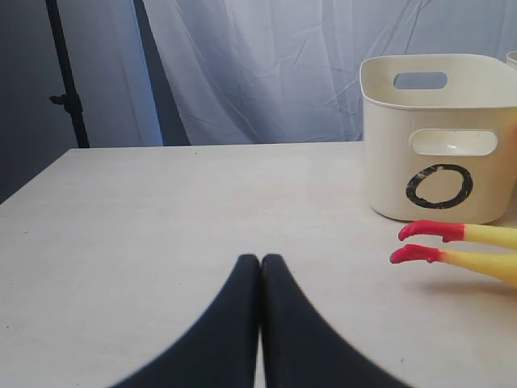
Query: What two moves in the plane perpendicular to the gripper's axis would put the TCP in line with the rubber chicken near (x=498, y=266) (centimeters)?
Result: You'd move 20.8 cm to the right and 12.5 cm down.
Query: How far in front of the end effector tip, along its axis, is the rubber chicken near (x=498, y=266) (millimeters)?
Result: Roughly 199 mm ahead of the tips.
